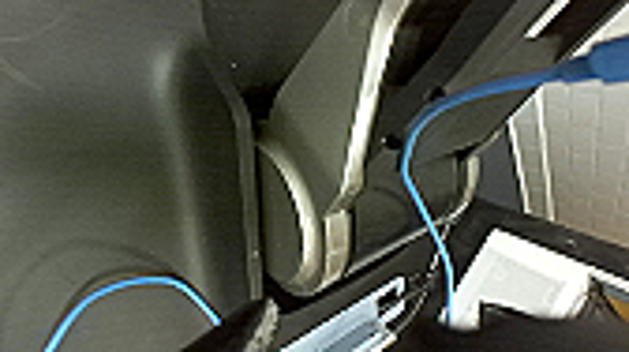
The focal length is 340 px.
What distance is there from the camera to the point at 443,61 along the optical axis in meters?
0.141

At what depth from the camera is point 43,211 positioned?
184 millimetres

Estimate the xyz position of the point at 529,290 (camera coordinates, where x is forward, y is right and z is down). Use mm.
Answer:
(776, 511, 245)

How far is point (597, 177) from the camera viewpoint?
4.067ft

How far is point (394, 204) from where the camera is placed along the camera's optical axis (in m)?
0.222

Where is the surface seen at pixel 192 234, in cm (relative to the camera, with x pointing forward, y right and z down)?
(23.6, -8.2, 3.5)

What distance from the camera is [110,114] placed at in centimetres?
19.5

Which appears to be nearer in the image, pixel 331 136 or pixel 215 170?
pixel 331 136

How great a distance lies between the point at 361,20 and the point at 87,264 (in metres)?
0.206

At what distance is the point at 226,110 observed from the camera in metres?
0.200

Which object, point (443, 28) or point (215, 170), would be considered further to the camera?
point (215, 170)

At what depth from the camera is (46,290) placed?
0.192 m

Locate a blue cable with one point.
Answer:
(421,207)

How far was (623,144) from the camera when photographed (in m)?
1.069

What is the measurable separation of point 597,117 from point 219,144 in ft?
4.255

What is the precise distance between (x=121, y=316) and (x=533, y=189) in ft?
5.716

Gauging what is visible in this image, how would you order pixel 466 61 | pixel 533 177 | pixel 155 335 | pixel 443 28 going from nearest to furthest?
pixel 466 61 < pixel 443 28 < pixel 155 335 < pixel 533 177

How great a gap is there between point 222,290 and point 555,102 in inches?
50.03
